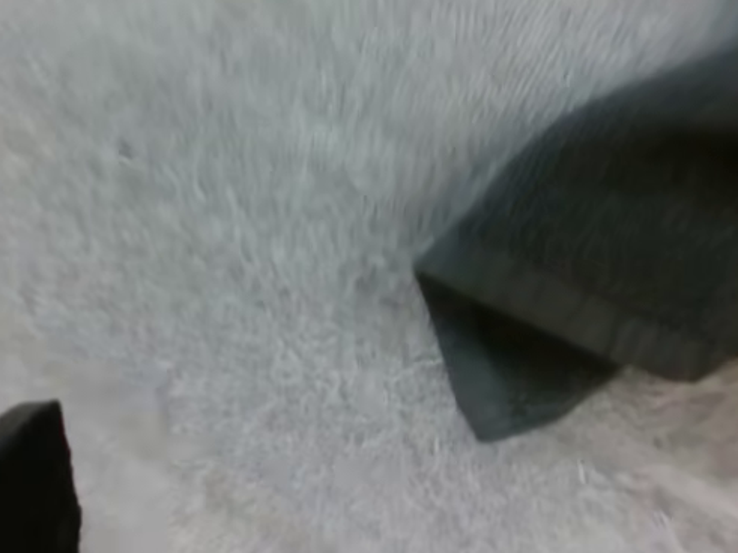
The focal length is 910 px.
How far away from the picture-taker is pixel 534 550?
269mm

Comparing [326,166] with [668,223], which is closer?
[668,223]

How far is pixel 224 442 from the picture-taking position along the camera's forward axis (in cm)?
29.3

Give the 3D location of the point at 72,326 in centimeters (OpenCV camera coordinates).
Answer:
(-9.8, 1.7, 30.7)

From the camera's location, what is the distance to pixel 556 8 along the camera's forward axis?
0.271 m

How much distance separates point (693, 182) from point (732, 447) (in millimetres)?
88

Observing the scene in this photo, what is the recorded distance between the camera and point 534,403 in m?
0.266

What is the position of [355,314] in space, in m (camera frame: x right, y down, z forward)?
(-0.004, 0.012, 0.283)

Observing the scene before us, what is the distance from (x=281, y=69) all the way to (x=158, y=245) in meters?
0.070

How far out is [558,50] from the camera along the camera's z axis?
271mm

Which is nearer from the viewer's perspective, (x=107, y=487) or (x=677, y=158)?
(x=677, y=158)

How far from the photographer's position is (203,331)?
0.968 feet

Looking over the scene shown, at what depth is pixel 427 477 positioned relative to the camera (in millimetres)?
277

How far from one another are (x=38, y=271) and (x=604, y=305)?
0.191m

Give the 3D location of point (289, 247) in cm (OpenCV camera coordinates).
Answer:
(-2.5, -0.9, 28.9)

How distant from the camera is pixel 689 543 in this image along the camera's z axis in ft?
0.850

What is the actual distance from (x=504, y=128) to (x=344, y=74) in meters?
0.053

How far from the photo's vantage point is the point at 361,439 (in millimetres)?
282

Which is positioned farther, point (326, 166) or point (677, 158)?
point (326, 166)

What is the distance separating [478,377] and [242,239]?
87mm

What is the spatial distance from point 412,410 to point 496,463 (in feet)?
0.096
